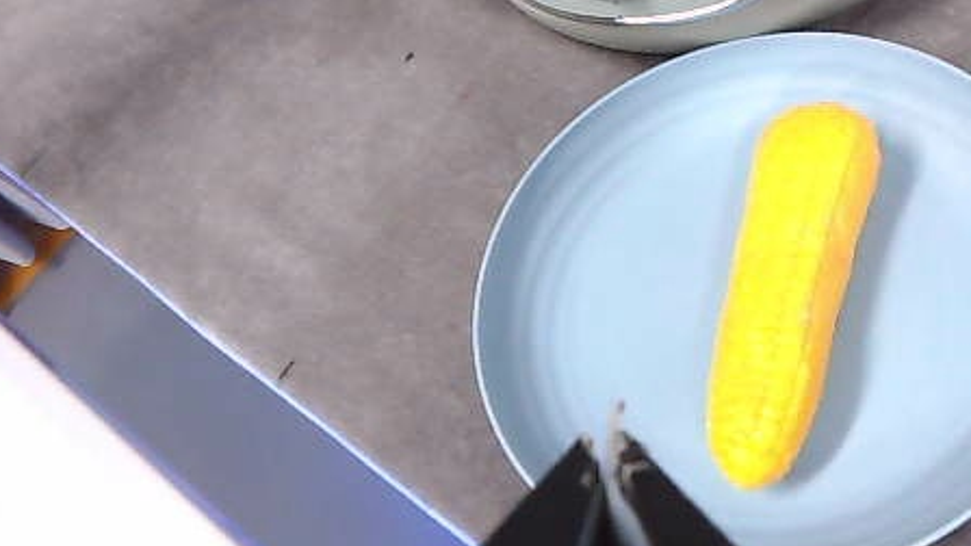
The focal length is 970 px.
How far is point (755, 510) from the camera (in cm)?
30.0
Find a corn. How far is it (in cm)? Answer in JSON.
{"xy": [813, 176], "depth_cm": 31.2}
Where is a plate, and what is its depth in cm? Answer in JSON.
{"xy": [963, 330], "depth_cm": 30.9}
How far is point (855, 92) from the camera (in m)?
0.36
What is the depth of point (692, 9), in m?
0.35
